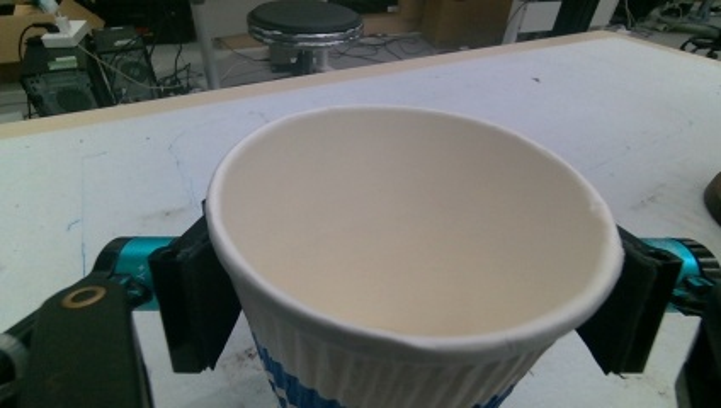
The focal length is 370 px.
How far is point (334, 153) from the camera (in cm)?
9.7
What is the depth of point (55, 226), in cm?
19.4
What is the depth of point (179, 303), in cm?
7.1
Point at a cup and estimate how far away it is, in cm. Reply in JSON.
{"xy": [417, 242], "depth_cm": 10.2}
